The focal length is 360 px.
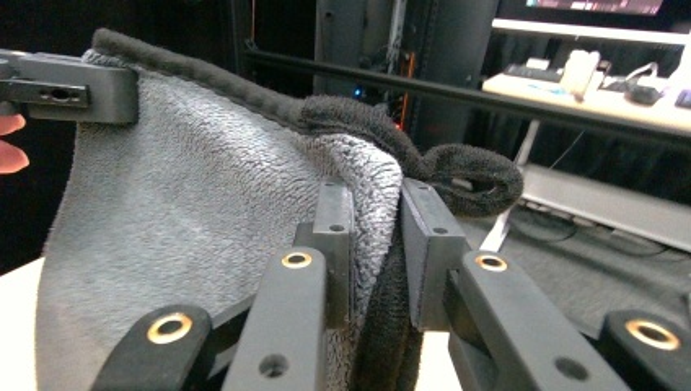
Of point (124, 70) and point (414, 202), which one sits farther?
point (124, 70)

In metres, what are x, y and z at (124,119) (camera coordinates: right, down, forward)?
(-0.098, -0.033, 0.156)

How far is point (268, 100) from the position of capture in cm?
13.5

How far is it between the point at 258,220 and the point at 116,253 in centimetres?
7.7

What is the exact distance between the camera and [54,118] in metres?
0.147

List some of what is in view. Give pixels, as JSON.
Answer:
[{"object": "thick dark hem", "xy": [473, 175]}]

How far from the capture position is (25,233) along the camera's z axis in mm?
1040

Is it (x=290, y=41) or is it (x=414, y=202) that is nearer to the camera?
(x=414, y=202)

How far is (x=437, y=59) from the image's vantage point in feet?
4.946

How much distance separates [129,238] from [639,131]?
92.9 cm

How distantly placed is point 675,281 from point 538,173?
69.7cm

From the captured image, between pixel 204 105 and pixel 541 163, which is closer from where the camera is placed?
pixel 204 105

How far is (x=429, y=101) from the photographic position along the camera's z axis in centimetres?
174.4

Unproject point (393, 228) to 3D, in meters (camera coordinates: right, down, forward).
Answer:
(0.013, 0.009, 0.095)

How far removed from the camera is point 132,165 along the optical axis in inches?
6.48

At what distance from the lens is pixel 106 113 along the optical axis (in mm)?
149

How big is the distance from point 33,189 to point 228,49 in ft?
2.527

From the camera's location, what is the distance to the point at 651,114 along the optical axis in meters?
0.853
